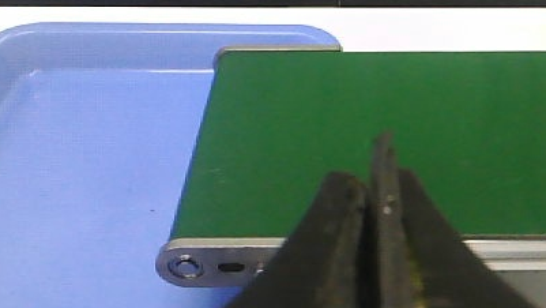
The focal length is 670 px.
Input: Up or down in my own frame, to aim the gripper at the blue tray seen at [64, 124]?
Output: down
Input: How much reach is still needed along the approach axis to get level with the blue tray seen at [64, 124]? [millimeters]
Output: 318 millimeters
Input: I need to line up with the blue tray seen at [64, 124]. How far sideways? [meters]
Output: left by 0.199 meters
